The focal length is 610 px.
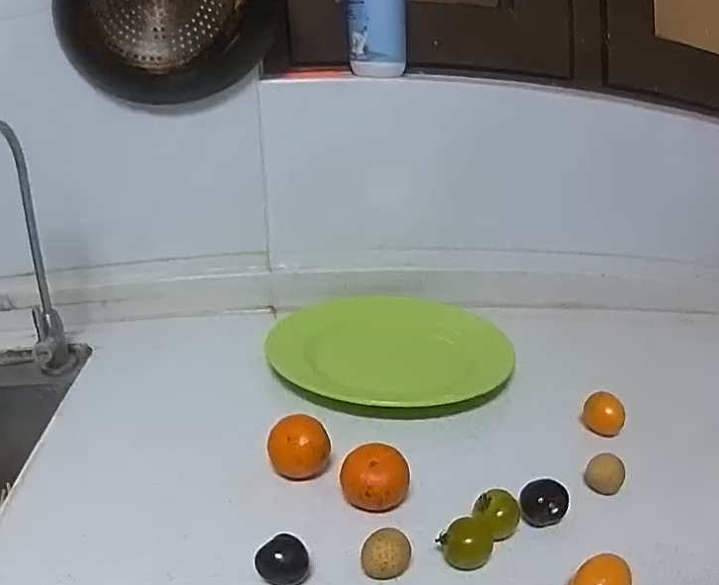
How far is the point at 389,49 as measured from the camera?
0.597 metres

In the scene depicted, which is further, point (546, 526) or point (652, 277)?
point (652, 277)

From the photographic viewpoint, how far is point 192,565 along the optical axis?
0.972 ft

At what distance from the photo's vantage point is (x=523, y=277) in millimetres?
672

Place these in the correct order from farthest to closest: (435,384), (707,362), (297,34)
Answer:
(297,34), (707,362), (435,384)

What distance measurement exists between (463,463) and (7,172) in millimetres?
543

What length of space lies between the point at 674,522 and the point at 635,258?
0.423m

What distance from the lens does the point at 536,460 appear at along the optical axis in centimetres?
40.1

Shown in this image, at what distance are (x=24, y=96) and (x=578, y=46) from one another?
62.4 cm

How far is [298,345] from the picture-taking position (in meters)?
0.533

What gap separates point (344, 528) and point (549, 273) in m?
0.440

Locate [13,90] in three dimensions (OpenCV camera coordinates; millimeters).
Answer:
(-347, -233, 545)

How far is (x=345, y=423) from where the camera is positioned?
44.0 centimetres

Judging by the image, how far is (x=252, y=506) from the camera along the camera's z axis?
348 mm

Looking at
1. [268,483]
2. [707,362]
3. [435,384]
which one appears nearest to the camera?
[268,483]

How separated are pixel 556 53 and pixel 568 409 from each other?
1.431ft

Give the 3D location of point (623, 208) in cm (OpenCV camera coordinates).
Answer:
(31.3, -11.0, 67.2)

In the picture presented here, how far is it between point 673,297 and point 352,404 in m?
0.477

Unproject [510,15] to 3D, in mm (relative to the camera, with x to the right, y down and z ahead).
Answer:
(185, -330, 651)

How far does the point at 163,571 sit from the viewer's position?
29.0cm

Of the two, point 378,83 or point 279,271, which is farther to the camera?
point 279,271

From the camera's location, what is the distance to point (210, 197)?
24.31 inches

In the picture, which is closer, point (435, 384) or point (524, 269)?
point (435, 384)
